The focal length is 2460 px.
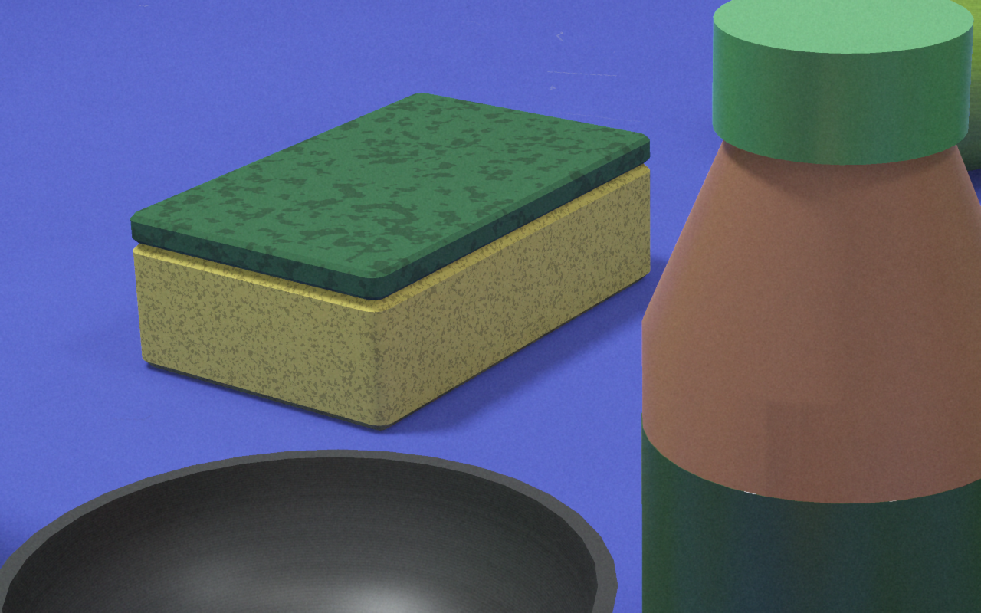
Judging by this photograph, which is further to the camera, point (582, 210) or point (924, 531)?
point (582, 210)

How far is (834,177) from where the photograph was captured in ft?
0.92

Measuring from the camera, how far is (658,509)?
30.1 centimetres

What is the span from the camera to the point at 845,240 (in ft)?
0.92

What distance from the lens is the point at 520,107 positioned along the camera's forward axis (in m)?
0.68

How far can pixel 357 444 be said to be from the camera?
1.575 ft

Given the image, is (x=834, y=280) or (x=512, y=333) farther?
(x=512, y=333)

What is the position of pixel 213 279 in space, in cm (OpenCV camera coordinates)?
(-5.6, -0.5, 49.6)

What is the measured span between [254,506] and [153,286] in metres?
0.11

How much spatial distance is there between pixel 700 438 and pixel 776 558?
17 millimetres

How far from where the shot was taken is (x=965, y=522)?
0.29 metres

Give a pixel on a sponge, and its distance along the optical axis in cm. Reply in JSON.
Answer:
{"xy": [392, 255], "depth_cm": 47.9}

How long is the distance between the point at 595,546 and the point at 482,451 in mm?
98

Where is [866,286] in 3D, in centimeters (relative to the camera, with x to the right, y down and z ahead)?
(4.3, -0.2, 27.9)

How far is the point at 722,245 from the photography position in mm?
287

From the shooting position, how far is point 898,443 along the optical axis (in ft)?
0.92

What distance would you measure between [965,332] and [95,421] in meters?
0.25

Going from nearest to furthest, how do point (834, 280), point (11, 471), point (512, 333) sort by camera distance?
point (834, 280) → point (11, 471) → point (512, 333)
